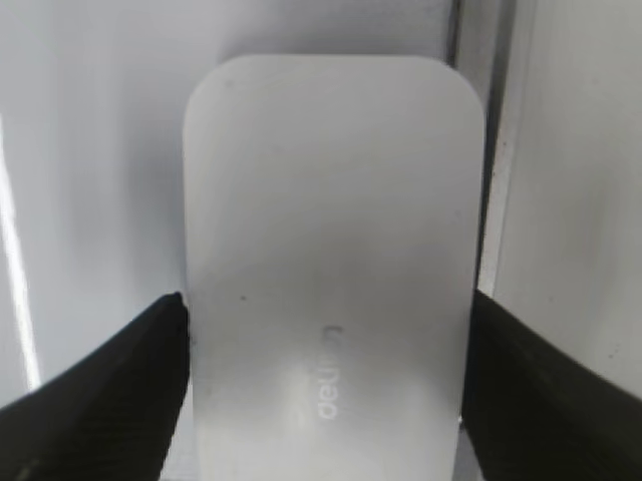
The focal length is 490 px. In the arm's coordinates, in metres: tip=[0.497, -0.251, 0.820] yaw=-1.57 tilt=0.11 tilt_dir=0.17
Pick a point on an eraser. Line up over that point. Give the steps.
Eraser: at (326, 272)
Where the gripper would land: (318, 325)
Offset right in the image ~ 0.001 m
Offset up in the image ~ 0.020 m
Image right, in the arm's axes = (cos(yaw), sin(yaw)) = (cos(-1.57), sin(-1.57)) = (0.001, -1.000)
Image up, in the arm's axes = (-sin(yaw), cos(yaw)) = (1.000, 0.001)
Move = offset right * image right + offset up * image up = 0.001 * (0.001, -1.000) + 0.020 * (1.000, 0.001) = (0.020, -0.001) m
New position = tip + move = (0.497, -0.251) + (0.020, -0.001) = (0.517, -0.252) m
Length of the move = sqrt(0.020**2 + (-0.001)**2) = 0.02002 m
Lined up already (within 0.02 m)? 0.02002 >= 0.02, so no
